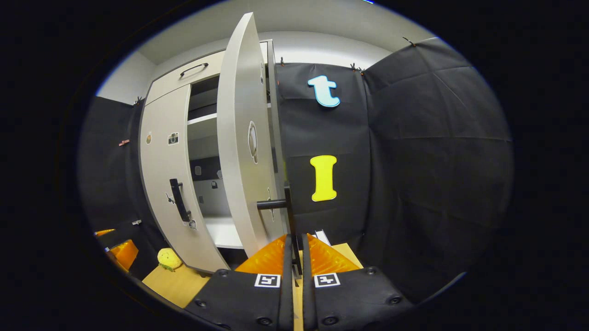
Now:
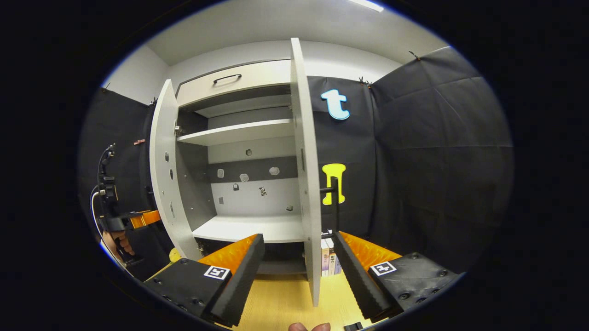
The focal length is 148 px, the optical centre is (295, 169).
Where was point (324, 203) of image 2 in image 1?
[313, 200]
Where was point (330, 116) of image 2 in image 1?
[317, 103]
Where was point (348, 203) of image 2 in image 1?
[340, 199]
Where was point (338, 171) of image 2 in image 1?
[328, 164]
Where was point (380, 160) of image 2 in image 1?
[375, 151]
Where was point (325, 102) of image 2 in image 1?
[312, 88]
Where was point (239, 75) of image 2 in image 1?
[205, 64]
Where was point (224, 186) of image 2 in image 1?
[203, 184]
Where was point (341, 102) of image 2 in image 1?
[330, 88]
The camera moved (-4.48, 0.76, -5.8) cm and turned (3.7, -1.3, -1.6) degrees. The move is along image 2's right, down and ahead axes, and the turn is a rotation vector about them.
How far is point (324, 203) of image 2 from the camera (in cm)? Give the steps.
In image 1: (313, 200)
Lens distortion: too large to triangulate
Depth by eye ≈ 63.8 cm
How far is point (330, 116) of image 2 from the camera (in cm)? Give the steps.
In image 1: (317, 103)
Lens distortion: too large to triangulate
Depth by eye ≈ 62.3 cm
